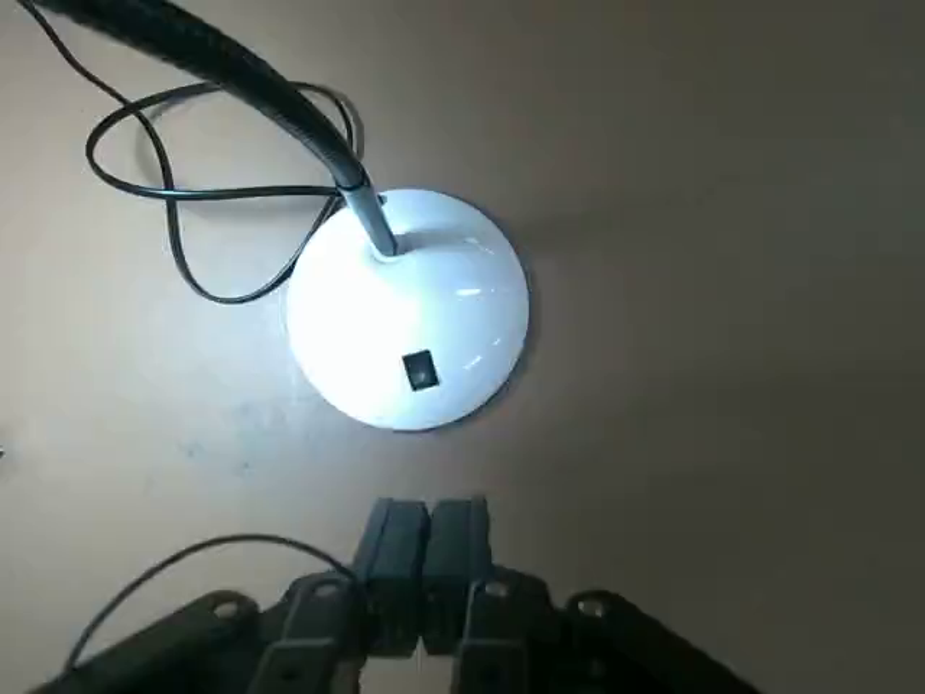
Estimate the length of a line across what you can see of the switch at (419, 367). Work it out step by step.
Actual span ≈ 2.0 cm
Endpoints: (415, 353), (425, 388)
Span in the image = √((425 - 415)² + (388 - 353)²) = 36 px
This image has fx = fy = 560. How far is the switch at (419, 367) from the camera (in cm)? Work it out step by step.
Depth = focal length × actual span / span in the image = 560 × 2.0 / 36 = 31.1 cm
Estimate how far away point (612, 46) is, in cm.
33.6
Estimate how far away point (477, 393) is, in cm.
31.8
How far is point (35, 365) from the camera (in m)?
0.332
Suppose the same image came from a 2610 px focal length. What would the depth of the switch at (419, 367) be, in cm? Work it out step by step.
Depth = focal length × actual span / span in the image = 2610 × 2.0 / 36 = 145.0 cm
